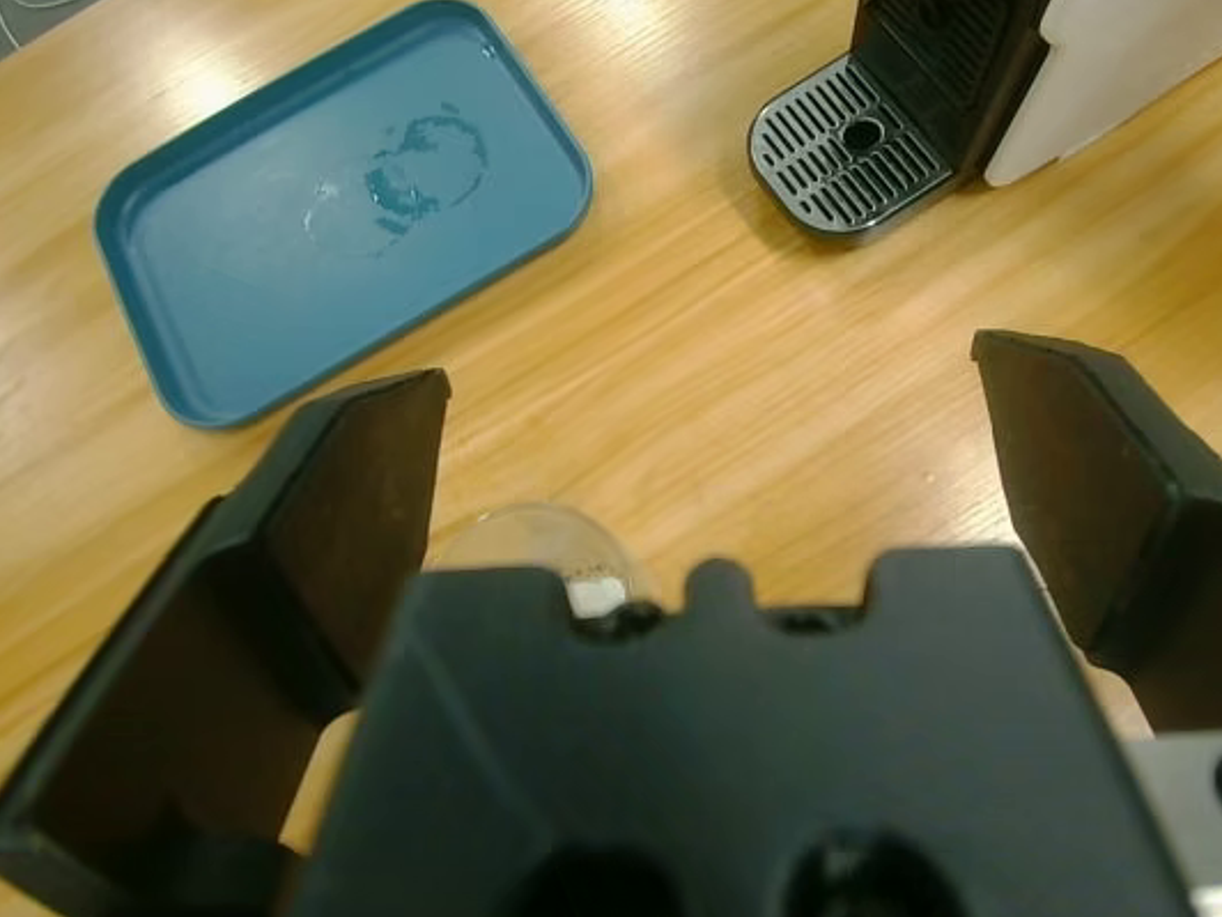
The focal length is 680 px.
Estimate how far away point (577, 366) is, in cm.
33.2
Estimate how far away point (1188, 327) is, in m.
0.32
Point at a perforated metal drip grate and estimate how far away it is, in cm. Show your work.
Location: (839, 155)
Edge pixels: (786, 92), (889, 215)
Span in pixels = √((889 − 786)² + (215 − 92)²) = 160 px
Actual span ≈ 8.1 cm
Distance = focal length × actual span ÷ span in pixels = 680 × 8.1 ÷ 160 = 34.4 cm
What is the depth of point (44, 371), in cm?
34.6
